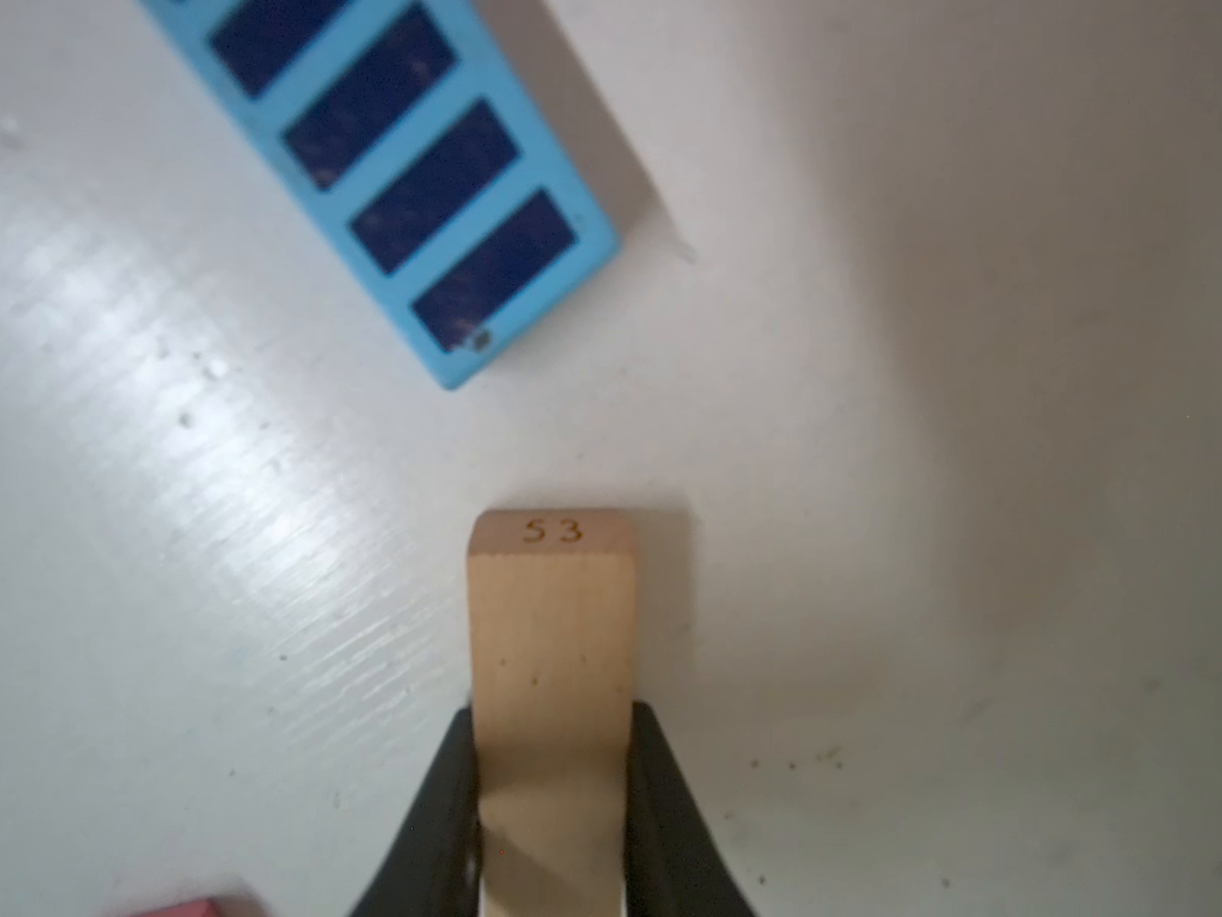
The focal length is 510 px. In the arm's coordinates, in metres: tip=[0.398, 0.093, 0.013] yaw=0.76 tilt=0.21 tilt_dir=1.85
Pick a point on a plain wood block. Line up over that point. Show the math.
Plain wood block: at (548, 620)
Where the gripper would land: (540, 744)
Error right in the picture: about 0.000 m
Error up in the picture: about 0.032 m
Picture right, in the arm's axes = (cos(yaw), sin(yaw)) = (cos(0.76), sin(0.76)) = (0.725, 0.689)
Picture up, in the arm's axes = (-sin(yaw), cos(yaw)) = (-0.689, 0.725)
Move = error right * picture right + error up * picture up = 0.000 * (0.725, 0.689) + 0.032 * (-0.689, 0.725) = (-0.022, 0.023) m
New position = tip + move = (0.398, 0.093) + (-0.022, 0.023) = (0.376, 0.116) m
Distance to move = sqrt((-0.022)^2 + 0.023^2) = 0.032 m
Lined up before moving (within 0.02 m)? 0.032 >= 0.02, so no
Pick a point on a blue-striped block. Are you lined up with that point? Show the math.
Blue-striped block: at (423, 184)
Where the gripper would land: (540, 744)
Error right in the picture: about -0.015 m
Error up in the picture: about 0.086 m
Picture right, in the arm's axes = (cos(yaw), sin(yaw)) = (cos(0.76), sin(0.76)) = (0.725, 0.689)
Picture up, in the arm's axes = (-sin(yaw), cos(yaw)) = (-0.689, 0.725)
Move = error right * picture right + error up * picture up = -0.015 * (0.725, 0.689) + 0.086 * (-0.689, 0.725) = (-0.070, 0.052) m
New position = tip + move = (0.398, 0.093) + (-0.070, 0.052) = (0.328, 0.145) m
Distance to move = sqrt((-0.070)^2 + 0.052^2) = 0.087 m
Lined up (within 0.02 m)? 0.087 >= 0.02, so no
